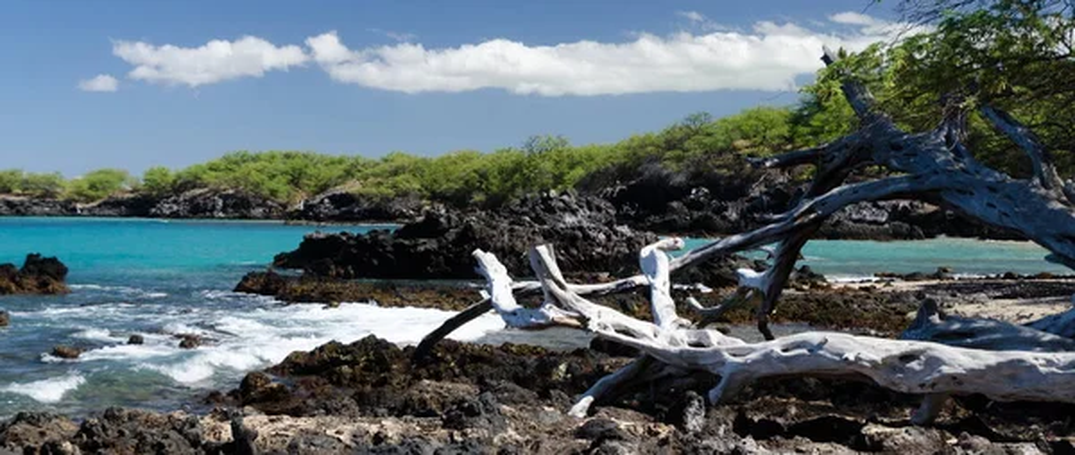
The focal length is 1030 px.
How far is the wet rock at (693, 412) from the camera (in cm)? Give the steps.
Edges: (694, 391), (693, 433)
Physical size ≈ 33.6 cm
Apparent size = √((694 - 693)² + (433 - 391)²) = 42 px
Depth = focal length · physical size / apparent size = 1030 · 33.6 / 42 = 824.0 cm
